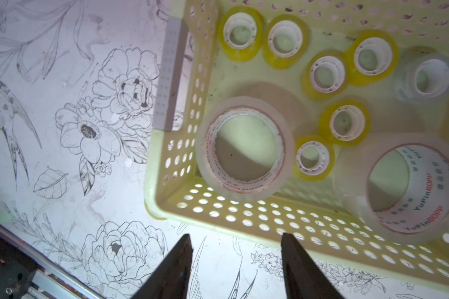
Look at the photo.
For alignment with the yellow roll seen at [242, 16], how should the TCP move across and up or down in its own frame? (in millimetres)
Aligning the claw with the yellow roll seen at [242, 16] in gripper coordinates takes 4 mm right and 126 mm up.
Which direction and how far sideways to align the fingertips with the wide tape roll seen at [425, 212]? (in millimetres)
194 mm right to line up with the wide tape roll seen at [425, 212].
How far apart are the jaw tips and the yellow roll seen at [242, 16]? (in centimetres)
20.8 cm.
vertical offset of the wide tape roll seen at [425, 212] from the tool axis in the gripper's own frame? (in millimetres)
The TCP, moving up or down in the gripper's frame to center on the wide tape roll seen at [425, 212], needs to go 46 mm down.
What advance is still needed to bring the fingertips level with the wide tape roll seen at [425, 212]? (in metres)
0.069 m ahead.
